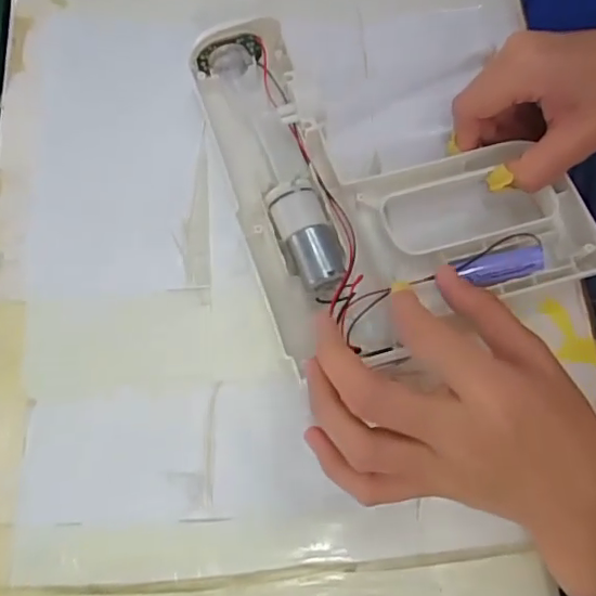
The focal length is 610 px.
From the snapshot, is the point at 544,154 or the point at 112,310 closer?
the point at 544,154

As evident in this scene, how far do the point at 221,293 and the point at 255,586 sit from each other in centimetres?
14.8

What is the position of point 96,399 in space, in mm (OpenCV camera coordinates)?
(-106, 52, 336)

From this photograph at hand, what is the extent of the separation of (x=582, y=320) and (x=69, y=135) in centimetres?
32.6

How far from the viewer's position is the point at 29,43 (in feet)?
1.27

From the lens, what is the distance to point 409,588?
31.1 centimetres

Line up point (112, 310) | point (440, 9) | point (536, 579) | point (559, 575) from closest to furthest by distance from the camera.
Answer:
1. point (559, 575)
2. point (536, 579)
3. point (112, 310)
4. point (440, 9)

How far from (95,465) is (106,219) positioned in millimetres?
139

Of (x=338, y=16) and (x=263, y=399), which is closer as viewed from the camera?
(x=263, y=399)

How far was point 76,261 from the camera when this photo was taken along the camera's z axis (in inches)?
14.12

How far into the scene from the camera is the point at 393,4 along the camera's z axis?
1.284 feet

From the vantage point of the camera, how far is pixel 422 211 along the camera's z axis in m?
0.35

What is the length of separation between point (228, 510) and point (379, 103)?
0.822 ft

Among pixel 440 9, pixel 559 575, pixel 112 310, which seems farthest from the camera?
pixel 440 9

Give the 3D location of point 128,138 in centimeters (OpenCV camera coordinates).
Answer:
(-10.6, -10.2, 37.8)

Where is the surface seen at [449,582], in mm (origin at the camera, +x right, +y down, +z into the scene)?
(74, 136, 311)

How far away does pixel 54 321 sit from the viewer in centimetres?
34.7

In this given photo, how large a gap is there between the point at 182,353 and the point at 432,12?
273 mm

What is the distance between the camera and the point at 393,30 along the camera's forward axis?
1.262 feet

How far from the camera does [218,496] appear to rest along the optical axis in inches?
12.74

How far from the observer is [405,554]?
316mm

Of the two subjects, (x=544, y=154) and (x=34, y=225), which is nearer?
(x=544, y=154)

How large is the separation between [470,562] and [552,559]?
1.94 inches
